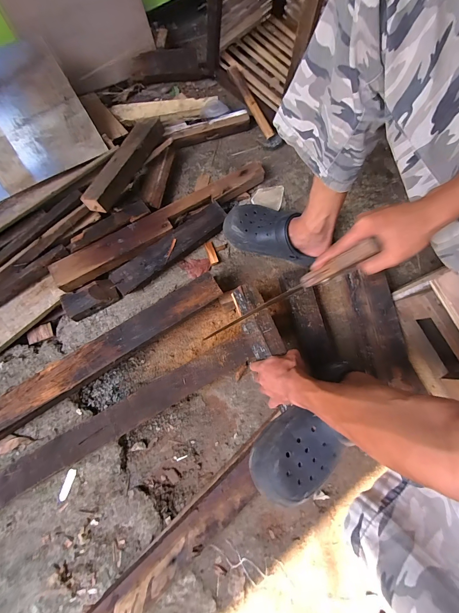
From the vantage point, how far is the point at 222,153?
0.786 m

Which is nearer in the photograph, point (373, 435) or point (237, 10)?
point (373, 435)

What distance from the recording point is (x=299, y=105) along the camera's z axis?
47.4 centimetres

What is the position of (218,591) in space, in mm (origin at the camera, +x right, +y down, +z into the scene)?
(-21, 565, 589)

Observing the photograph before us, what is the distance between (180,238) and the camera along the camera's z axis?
68.6cm

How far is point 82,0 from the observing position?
25.94 inches

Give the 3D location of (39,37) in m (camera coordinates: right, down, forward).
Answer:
(-0.444, -0.629, 0.670)

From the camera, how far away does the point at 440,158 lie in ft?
1.220

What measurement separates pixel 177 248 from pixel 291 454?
0.488 meters

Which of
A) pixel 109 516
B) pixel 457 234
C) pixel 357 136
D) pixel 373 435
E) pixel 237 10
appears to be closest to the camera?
pixel 373 435

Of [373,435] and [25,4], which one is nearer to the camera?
[373,435]

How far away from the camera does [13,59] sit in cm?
62.8

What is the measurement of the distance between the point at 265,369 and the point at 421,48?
482 mm

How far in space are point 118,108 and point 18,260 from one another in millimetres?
476

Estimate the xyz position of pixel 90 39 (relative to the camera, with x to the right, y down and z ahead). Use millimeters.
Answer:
(-353, -679, 723)

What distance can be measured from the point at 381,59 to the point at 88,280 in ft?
2.181

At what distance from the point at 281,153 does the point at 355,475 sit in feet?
2.730

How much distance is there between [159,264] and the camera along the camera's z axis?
67.3 cm

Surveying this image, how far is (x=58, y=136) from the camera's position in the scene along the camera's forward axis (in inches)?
26.16

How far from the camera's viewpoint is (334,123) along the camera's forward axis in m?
0.432

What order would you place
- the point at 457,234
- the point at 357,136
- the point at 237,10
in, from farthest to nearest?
the point at 237,10, the point at 357,136, the point at 457,234

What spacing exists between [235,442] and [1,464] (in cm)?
49.7

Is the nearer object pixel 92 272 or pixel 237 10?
pixel 92 272
